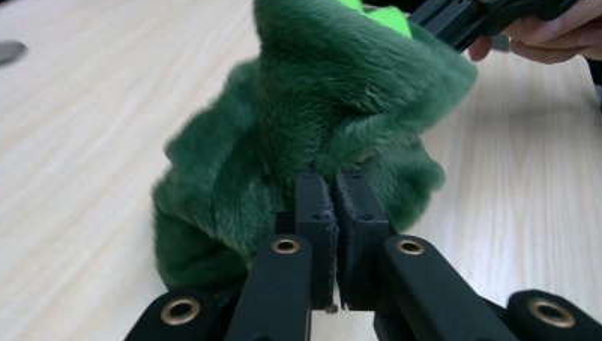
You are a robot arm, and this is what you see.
What's the distance from my viewpoint to pixel <63, 202> (mm)? Digits only.

196

What's the distance from my viewpoint to pixel <421, 248> (mm)? Digits only.

73

What's the distance from my viewpoint to pixel <500, 236> (mm)? Digits only.

193

What's the distance from my viewpoint to pixel <41, 63> (mm)? Digits only.

289

What's the distance from my viewpoint to pixel <26, 54> (mm)? Digits only.

298

